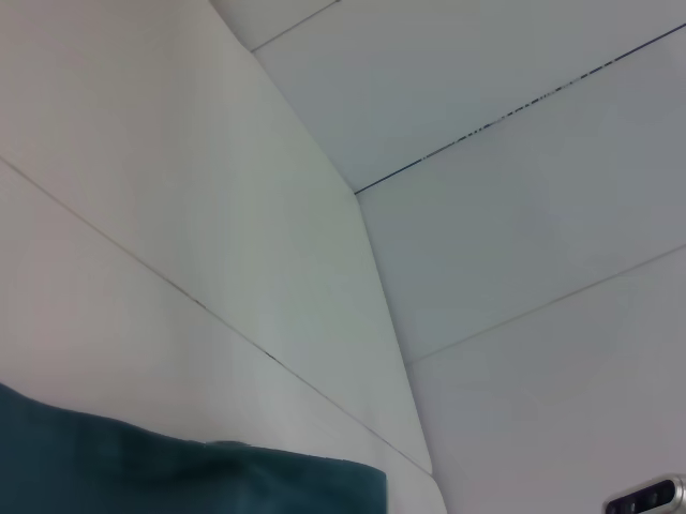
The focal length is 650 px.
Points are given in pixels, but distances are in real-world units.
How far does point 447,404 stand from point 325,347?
352 mm

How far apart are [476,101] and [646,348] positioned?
0.512 metres

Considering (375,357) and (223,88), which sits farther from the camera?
(375,357)

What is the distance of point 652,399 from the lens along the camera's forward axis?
35.07 inches

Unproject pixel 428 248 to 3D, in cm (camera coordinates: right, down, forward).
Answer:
(16.5, -2.3, 117.7)

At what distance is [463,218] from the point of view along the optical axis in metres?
1.169

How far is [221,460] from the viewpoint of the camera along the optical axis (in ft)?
1.341

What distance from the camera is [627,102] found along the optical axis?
1109 millimetres

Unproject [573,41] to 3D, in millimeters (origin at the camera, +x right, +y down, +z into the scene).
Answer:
(396, -369, 1100)

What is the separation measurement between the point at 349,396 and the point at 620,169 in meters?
0.622

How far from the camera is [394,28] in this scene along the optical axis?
3.351 ft

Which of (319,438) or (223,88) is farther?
(223,88)

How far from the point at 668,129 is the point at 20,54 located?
966 mm

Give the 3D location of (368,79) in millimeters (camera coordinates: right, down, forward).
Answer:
(53, -304, 1092)

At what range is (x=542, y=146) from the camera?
1154 millimetres

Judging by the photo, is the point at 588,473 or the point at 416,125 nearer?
the point at 588,473

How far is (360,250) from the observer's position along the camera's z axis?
44.93 inches

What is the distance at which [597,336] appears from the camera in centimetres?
96.8

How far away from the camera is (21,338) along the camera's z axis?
1.097 feet

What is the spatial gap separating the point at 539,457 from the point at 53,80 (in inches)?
30.62

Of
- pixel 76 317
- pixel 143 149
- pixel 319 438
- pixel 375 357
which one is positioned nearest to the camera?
pixel 76 317

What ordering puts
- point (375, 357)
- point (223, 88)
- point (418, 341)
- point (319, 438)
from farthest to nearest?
point (418, 341) > point (375, 357) > point (223, 88) > point (319, 438)
